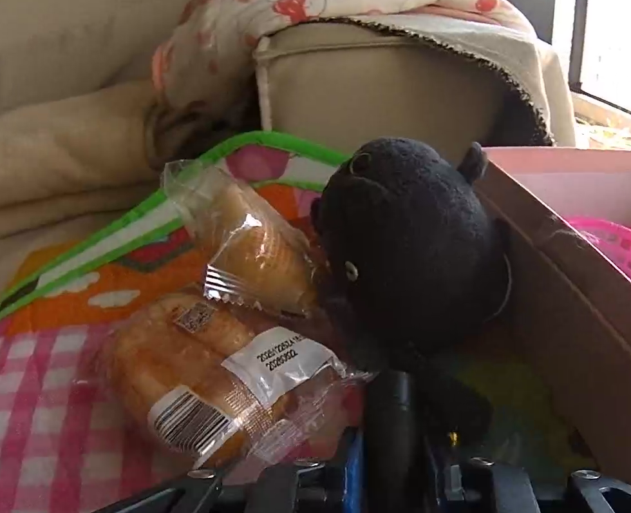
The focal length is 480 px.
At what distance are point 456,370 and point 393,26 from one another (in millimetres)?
265

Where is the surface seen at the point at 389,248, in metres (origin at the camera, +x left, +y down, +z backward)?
(-0.027, -0.003, -0.177)

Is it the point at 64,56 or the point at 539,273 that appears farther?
the point at 64,56

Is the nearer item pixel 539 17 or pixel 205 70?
pixel 205 70

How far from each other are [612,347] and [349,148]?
0.875ft

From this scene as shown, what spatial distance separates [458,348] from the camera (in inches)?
8.13

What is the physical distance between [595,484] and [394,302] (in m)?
0.11

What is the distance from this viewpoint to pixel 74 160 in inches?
19.59

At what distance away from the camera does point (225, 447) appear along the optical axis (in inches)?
5.48

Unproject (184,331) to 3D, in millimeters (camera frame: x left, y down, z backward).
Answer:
(51, 27, -178)

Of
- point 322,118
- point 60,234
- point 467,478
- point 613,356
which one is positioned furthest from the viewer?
point 60,234

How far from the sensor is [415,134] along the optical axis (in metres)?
0.36

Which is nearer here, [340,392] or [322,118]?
[340,392]

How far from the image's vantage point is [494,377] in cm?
18.8

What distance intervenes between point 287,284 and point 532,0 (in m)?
0.95

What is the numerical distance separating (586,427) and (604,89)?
312.2cm

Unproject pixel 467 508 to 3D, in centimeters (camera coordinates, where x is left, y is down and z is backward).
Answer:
(-3.0, 5.1, -8.4)

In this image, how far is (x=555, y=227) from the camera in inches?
6.57

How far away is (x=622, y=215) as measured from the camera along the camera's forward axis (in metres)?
0.27

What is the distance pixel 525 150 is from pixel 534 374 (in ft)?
0.41

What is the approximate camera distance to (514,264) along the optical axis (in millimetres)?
202

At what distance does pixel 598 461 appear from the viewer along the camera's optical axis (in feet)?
0.47

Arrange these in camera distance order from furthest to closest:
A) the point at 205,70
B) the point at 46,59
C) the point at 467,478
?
the point at 46,59 → the point at 205,70 → the point at 467,478
